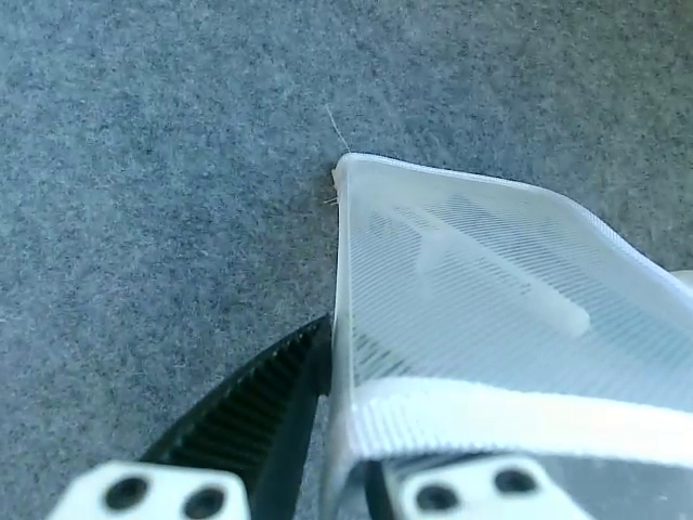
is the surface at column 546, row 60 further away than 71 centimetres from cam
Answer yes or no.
No.
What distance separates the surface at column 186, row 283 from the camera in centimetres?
25.9
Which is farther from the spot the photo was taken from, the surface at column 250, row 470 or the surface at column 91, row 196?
surface at column 91, row 196
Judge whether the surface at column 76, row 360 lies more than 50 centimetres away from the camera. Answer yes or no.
No.
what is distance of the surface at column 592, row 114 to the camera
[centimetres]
29.4
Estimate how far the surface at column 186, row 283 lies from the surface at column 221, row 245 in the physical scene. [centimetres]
2.7
